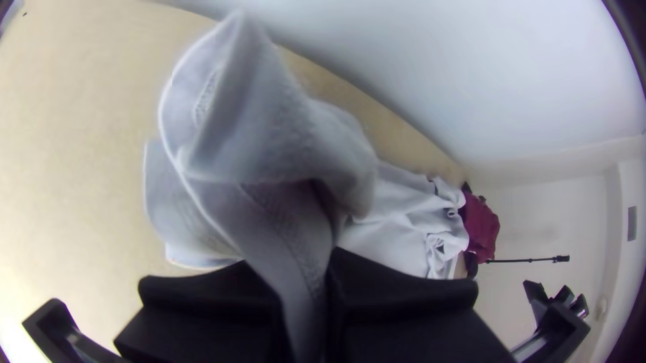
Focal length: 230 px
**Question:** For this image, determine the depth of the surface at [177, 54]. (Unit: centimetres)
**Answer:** Roughly 16.1 cm.

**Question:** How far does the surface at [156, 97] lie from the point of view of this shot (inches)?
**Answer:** The depth is 5.9 in.

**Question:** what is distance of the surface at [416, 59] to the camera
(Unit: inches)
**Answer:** Approximately 13.6 in.

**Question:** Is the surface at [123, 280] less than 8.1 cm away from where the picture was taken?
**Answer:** nope

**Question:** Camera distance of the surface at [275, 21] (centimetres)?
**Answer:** It's about 28.3 cm away.

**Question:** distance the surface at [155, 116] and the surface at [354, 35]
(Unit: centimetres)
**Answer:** Around 31.5 cm, point to point.

